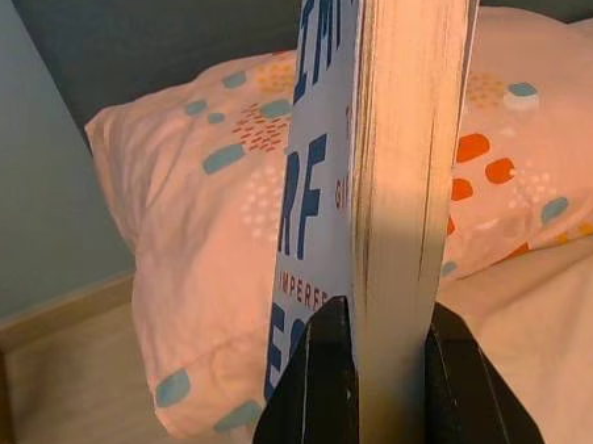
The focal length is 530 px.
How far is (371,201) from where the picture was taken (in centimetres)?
8.0

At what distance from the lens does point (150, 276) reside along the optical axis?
0.463 meters

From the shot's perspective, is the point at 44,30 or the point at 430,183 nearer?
the point at 430,183

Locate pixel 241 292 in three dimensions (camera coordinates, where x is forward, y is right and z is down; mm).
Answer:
(426, -42, 55)

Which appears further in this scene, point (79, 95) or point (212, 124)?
point (79, 95)

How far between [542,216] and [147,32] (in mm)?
443

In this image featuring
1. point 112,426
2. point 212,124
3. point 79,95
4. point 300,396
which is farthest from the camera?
point 112,426

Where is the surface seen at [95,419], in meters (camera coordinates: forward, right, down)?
(0.917, -0.333, 0.330)

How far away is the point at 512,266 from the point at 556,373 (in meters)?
0.124

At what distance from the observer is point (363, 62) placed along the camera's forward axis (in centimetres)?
8.0

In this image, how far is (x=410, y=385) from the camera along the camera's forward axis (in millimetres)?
81

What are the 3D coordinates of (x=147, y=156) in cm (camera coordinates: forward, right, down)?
(51.9, -13.7, -6.0)

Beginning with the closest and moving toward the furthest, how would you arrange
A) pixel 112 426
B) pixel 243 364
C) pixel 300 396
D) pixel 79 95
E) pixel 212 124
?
pixel 300 396, pixel 243 364, pixel 212 124, pixel 79 95, pixel 112 426

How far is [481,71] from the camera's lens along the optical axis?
1.696 ft

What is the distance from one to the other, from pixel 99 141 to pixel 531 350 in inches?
19.66

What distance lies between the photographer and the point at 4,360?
99.2 centimetres

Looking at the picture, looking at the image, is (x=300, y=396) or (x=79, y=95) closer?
(x=300, y=396)

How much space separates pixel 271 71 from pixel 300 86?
405 mm

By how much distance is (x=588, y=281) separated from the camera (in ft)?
1.615

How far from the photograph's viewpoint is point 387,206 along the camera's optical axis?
8.1cm

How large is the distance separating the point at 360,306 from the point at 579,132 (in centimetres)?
47.6

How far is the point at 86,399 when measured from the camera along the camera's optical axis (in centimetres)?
93.8

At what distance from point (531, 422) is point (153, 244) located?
1.427 feet
